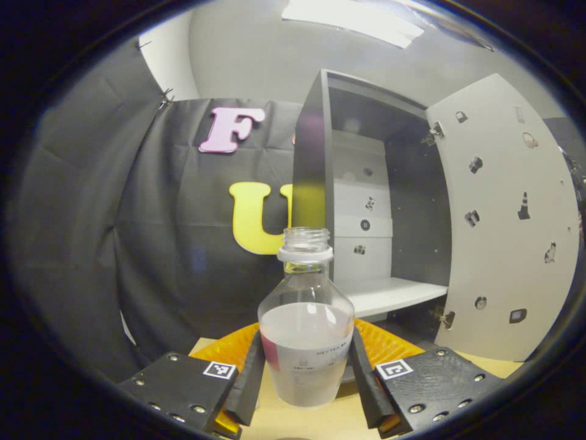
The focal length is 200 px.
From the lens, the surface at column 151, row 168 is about six hundred ninety-seven millimetres away.
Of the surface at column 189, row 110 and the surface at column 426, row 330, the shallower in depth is the surface at column 426, row 330.
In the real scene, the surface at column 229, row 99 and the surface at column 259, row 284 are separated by one thousand ninety-three millimetres, point to point.
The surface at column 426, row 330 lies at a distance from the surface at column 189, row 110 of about one thousand five hundred ten millimetres.
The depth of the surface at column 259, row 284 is seven hundred two millimetres.
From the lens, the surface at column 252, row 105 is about eight hundred eighty-two millimetres away.
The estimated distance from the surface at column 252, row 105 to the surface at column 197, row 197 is six hundred forty-two millimetres.
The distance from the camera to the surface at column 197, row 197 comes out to seven hundred thirty-one millimetres.
